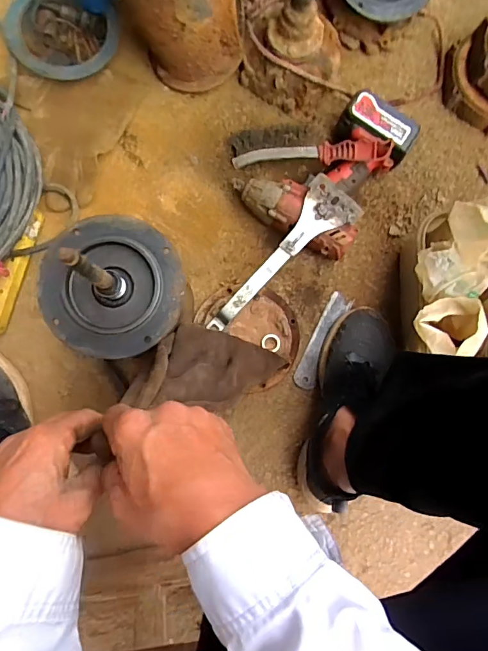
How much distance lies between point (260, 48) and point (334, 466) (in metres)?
0.586

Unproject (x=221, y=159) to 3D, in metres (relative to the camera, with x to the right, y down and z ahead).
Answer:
(-0.033, -0.251, 0.702)

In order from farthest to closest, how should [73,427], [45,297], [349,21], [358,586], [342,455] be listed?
[349,21], [342,455], [45,297], [73,427], [358,586]

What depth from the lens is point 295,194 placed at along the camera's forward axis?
0.645m

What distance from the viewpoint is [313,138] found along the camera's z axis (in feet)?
2.159

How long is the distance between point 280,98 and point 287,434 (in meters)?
0.499

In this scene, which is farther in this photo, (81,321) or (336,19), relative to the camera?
(336,19)

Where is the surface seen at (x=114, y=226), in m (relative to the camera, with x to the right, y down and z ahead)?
(-0.136, -0.105, 0.491)

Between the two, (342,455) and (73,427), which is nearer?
(73,427)

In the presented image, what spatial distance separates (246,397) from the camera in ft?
2.218

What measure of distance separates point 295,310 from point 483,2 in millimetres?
605

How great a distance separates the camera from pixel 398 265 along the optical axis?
70.4 centimetres

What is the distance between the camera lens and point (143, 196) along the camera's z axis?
2.250 ft

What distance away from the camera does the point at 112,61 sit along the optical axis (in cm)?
68.6

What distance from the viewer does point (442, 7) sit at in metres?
0.763

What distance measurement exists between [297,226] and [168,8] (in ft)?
0.992

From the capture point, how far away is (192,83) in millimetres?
698

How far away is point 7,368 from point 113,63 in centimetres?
46.9

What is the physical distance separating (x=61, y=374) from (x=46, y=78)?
0.436 metres

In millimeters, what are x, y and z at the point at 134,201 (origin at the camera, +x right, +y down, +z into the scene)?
(-162, -182, 683)

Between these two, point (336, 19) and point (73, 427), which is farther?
point (336, 19)

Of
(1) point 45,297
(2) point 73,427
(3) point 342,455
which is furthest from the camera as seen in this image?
(3) point 342,455

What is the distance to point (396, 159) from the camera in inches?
26.08
